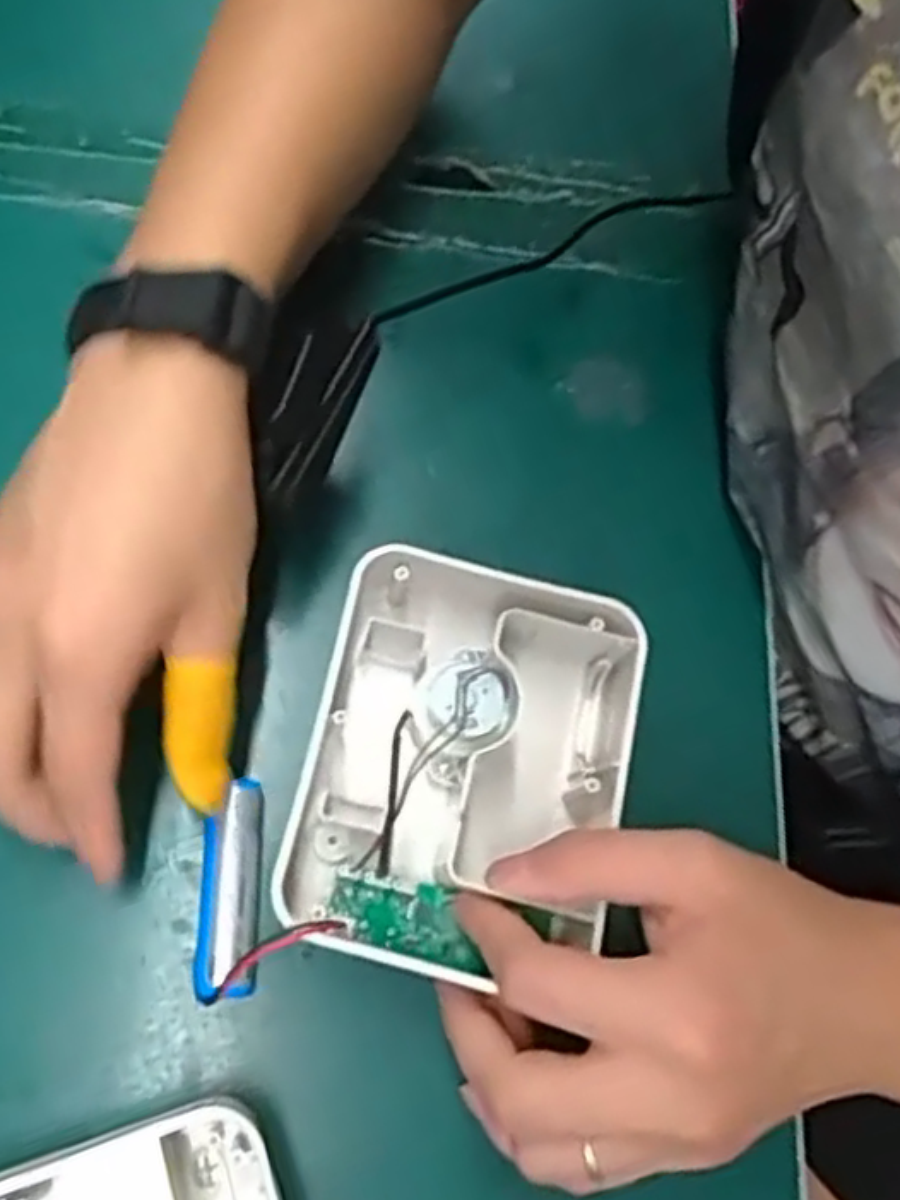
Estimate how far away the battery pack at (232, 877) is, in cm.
33.7
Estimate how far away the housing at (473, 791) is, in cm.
33.9
